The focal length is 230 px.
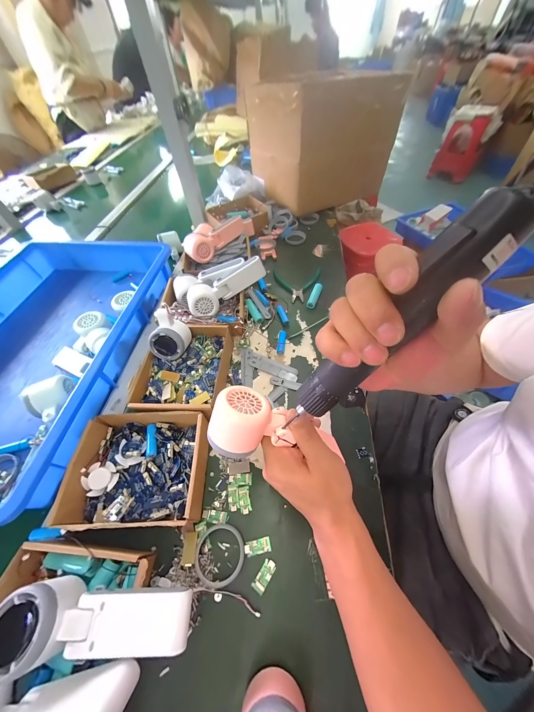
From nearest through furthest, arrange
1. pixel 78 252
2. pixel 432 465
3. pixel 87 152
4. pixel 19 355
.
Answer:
pixel 432 465, pixel 19 355, pixel 78 252, pixel 87 152

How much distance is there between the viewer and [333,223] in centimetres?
73.2

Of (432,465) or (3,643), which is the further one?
(432,465)

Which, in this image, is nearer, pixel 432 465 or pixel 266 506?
pixel 266 506

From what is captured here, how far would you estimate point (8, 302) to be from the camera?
548 millimetres

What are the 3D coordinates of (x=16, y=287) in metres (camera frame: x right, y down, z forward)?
(-0.603, -0.165, 0.564)

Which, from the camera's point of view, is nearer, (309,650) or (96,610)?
(96,610)

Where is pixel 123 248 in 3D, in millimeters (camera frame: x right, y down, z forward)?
(-355, -266, 580)

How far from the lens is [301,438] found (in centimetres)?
23.4

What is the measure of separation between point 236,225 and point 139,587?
667 mm

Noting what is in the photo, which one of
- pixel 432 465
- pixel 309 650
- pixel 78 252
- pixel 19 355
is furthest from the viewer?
pixel 78 252

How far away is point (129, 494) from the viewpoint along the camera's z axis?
31.7 centimetres

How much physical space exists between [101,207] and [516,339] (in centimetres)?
143.5

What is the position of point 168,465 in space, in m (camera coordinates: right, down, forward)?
(-0.140, 0.156, 0.333)

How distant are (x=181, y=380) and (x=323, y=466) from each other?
0.882ft

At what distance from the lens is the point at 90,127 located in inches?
60.93

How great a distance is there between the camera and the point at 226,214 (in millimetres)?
718

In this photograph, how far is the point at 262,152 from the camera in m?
0.759

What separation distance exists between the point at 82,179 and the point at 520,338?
1527 mm

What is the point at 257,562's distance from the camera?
0.923 feet

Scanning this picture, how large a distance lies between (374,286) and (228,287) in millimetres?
359

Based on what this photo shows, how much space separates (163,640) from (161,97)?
0.874 meters

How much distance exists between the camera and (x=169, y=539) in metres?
0.302
